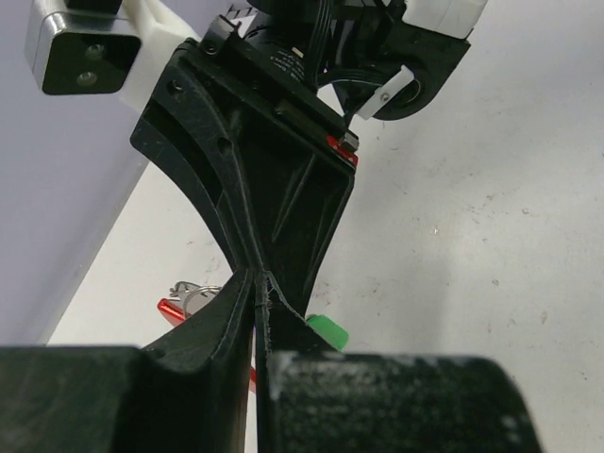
1. Quick one: depth of point (561, 84)?
The depth is 0.461m.
2. How far from point (345, 182) is point (223, 229)?
It's about 0.062m.
3. Guess how far point (485, 296) is from the lens.
It's about 0.369m away.
